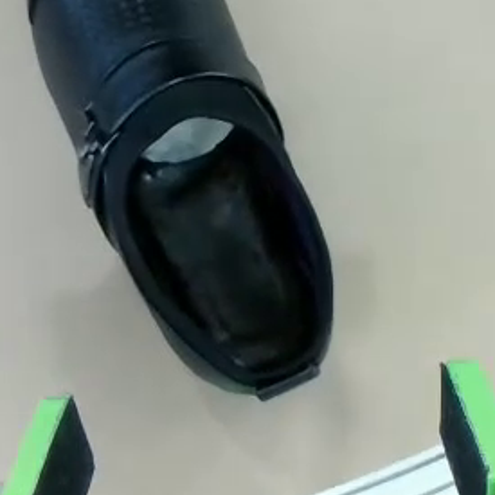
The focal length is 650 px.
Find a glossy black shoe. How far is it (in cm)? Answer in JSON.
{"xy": [189, 184], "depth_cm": 27.3}
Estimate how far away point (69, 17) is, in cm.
25.6
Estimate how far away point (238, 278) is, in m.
0.261
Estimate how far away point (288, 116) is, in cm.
32.1
